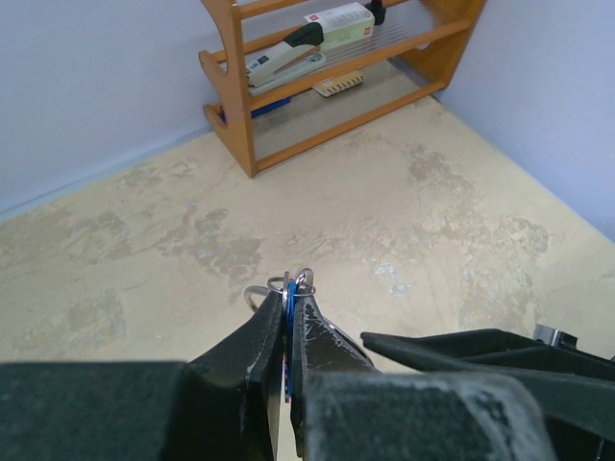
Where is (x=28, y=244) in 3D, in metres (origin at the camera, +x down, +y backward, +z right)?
(0.017, -0.593, -0.456)

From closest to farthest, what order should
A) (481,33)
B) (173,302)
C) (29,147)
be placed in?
(173,302)
(29,147)
(481,33)

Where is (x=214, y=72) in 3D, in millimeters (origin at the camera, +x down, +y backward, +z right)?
(-246, -568, -149)

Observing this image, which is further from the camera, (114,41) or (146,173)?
(146,173)

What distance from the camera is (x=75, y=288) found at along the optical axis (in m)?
0.555

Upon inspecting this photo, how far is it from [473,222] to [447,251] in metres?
0.079

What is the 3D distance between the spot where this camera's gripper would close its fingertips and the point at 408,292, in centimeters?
44.9

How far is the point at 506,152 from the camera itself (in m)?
0.763

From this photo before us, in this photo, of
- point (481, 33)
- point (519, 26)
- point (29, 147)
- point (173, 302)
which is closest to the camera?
point (173, 302)

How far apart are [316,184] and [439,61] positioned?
404 mm

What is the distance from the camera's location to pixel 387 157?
0.707 meters

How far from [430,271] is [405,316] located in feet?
0.289

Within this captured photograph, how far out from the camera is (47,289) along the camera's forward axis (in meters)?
0.553

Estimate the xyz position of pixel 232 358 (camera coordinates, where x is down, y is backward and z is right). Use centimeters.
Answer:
(2.6, -7.8, -1.7)

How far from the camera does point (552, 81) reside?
2.078ft

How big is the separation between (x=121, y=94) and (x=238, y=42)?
28.6 centimetres

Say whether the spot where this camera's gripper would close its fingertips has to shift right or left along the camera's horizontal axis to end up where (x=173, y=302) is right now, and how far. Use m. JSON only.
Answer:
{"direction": "left", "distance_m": 0.196}

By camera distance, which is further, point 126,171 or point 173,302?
point 126,171

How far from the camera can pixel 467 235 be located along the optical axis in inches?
24.43

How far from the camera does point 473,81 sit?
0.759m

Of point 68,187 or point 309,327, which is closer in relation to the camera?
point 309,327

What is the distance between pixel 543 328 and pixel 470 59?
717mm

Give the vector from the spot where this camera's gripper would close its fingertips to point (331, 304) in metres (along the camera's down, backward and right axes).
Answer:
(0.080, -0.405, 0.036)

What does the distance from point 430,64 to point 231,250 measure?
59.8 centimetres

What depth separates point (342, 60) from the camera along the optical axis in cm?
62.2

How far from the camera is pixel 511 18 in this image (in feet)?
2.105

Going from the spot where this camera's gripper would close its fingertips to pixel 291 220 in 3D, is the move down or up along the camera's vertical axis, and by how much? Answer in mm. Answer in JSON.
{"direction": "up", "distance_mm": 47}
